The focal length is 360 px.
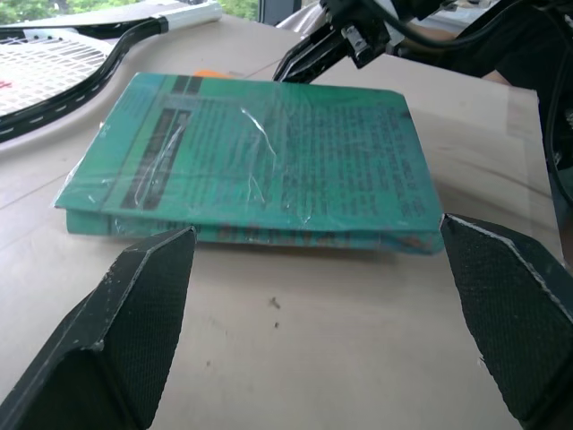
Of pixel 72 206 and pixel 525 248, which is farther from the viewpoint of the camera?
pixel 72 206

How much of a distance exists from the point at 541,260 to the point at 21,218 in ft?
0.934

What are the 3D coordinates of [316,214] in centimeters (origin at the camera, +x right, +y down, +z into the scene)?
(1.7, -0.1, 19.8)

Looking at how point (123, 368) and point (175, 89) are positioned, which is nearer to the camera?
point (123, 368)

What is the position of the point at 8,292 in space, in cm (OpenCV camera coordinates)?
(-15.6, 4.3, 19.5)

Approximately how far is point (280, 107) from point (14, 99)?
253mm

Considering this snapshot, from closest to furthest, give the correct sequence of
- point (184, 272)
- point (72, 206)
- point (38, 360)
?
1. point (38, 360)
2. point (184, 272)
3. point (72, 206)

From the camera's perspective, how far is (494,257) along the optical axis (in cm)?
7.6

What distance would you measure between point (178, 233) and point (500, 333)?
0.254 ft

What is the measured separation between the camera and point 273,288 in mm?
203

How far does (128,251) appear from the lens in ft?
0.252

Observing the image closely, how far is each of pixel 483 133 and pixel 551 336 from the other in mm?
387

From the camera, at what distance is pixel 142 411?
6.7 centimetres

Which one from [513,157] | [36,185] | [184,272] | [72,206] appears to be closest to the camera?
[184,272]

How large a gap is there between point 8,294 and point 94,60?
0.313 metres

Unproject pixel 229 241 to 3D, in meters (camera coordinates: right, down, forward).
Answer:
(-0.032, 0.014, 0.197)

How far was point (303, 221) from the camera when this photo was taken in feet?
0.642

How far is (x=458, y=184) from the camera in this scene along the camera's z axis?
0.305 m

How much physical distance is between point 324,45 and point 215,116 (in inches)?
4.27

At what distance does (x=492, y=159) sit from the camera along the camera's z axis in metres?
0.348

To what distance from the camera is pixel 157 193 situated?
203 millimetres

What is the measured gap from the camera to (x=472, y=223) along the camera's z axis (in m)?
0.087

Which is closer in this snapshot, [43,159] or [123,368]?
[123,368]
